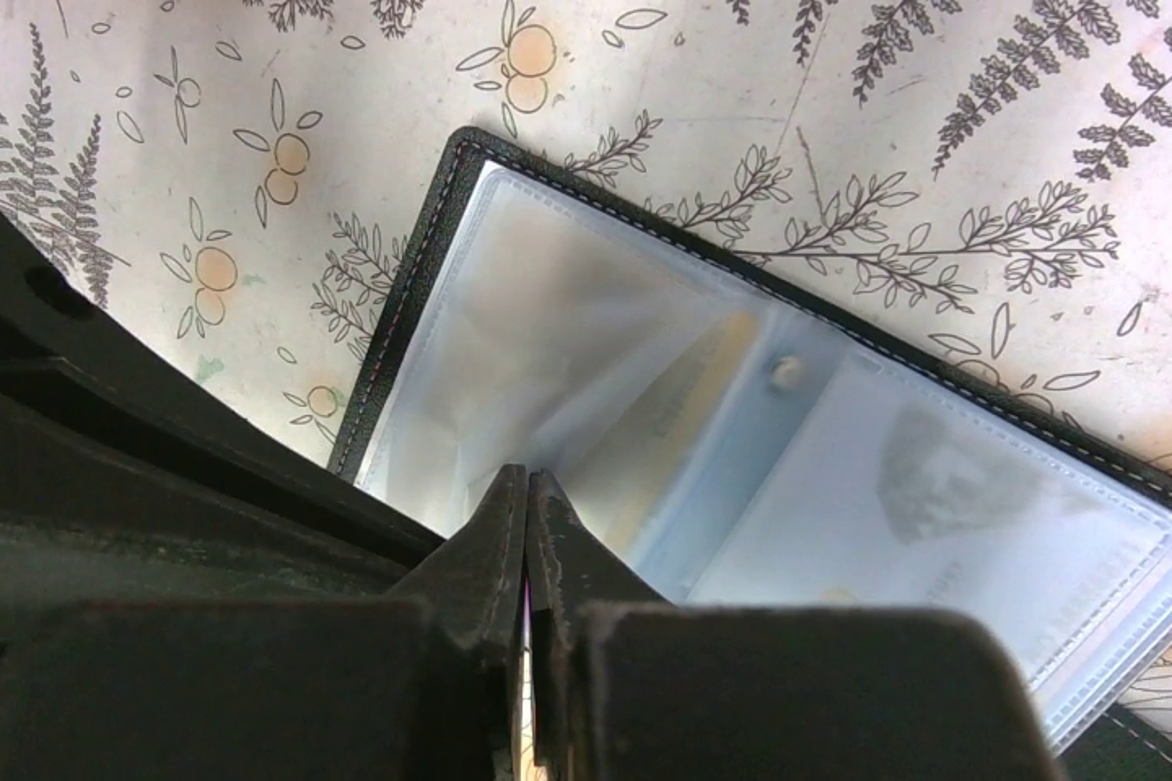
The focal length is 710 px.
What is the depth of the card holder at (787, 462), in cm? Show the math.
Physical span: about 16.5 cm
Edges: (391, 298), (1143, 665)
Apparent span = sqrt((1143 - 391)^2 + (665 - 298)^2) = 837 px
Depth = focal length * physical span / apparent span = 710 * 16.5 / 837 = 14.0 cm
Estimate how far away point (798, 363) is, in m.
0.133
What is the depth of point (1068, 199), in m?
0.117
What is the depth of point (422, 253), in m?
0.156
